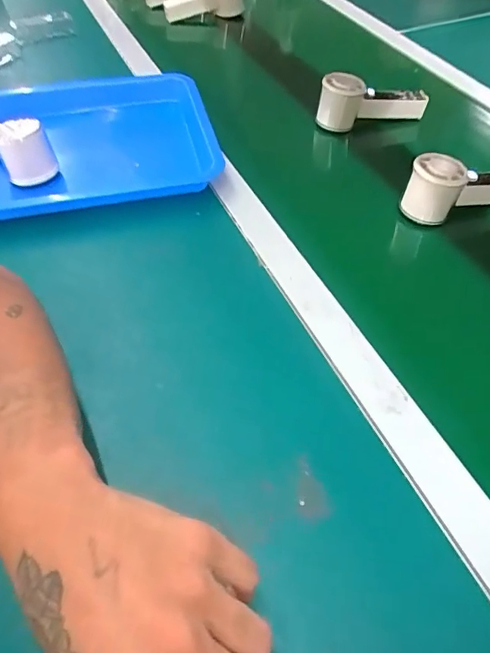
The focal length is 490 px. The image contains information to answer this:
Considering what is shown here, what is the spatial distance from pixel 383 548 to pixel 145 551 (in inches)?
6.94

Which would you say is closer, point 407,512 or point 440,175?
point 407,512

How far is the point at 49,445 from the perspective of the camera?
251 mm

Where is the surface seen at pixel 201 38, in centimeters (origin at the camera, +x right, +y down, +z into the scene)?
(-9.1, -60.0, 99.0)

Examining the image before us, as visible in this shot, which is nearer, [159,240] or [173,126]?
[159,240]

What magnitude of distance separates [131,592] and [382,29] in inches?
41.76

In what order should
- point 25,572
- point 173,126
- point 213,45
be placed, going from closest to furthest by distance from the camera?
point 25,572 → point 173,126 → point 213,45

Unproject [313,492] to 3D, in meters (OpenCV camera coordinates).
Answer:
(0.048, 0.117, 0.354)

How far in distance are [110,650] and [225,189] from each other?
1.580 ft

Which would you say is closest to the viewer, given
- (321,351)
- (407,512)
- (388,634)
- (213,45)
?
(388,634)

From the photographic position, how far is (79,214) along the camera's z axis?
0.550 meters

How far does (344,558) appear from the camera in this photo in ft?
1.089

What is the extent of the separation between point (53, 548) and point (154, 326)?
0.259 metres

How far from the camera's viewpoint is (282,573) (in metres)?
0.330

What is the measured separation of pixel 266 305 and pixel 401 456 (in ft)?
0.582

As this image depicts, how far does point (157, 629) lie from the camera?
8.56 inches

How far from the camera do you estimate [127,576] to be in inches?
8.84

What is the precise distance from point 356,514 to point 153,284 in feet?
0.942

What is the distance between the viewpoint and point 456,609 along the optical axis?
0.313 m

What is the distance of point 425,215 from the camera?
0.535 m

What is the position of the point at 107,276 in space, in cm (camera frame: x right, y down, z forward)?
(-14.2, -5.2, 50.5)

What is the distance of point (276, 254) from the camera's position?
20.01 inches
